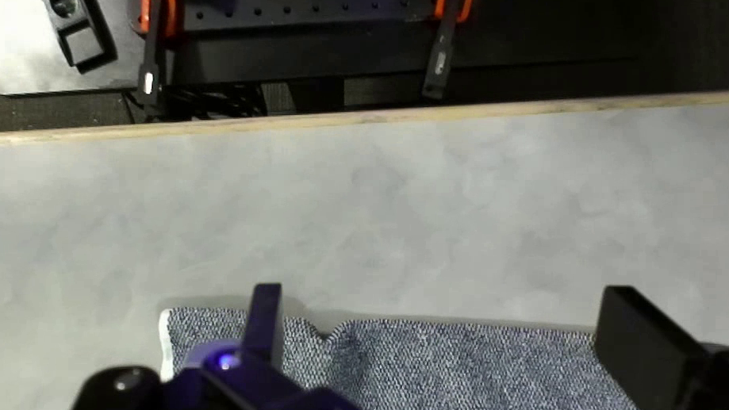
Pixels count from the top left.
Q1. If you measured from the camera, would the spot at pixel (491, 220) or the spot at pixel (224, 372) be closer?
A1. The spot at pixel (224, 372) is in front.

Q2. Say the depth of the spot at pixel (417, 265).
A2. Close to 488 mm.

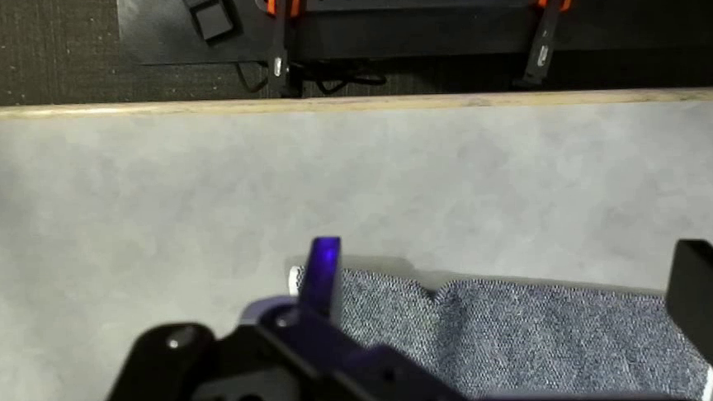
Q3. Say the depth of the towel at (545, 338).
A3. Close to 563 mm.

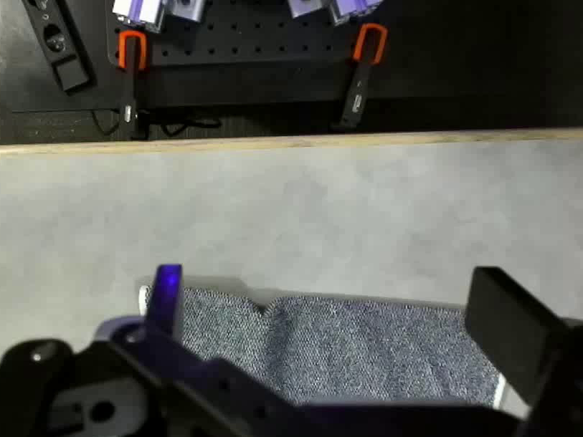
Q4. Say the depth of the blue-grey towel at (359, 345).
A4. Close to 589 mm.

